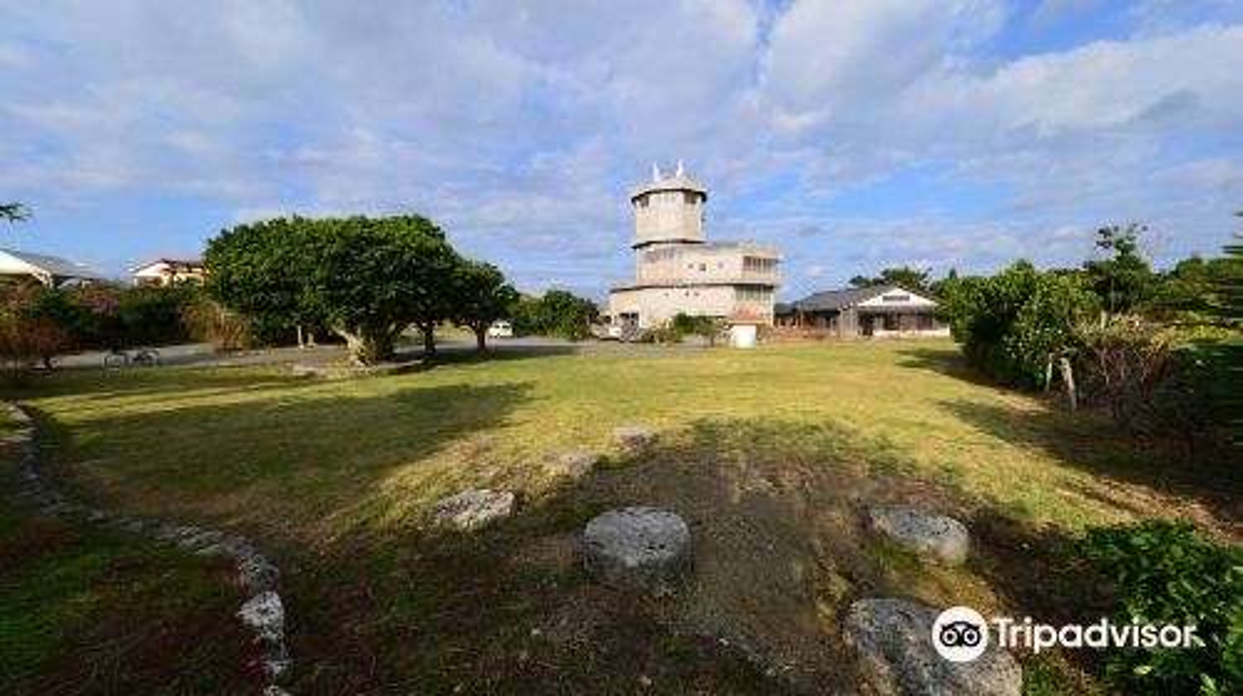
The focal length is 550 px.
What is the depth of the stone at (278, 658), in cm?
378.3
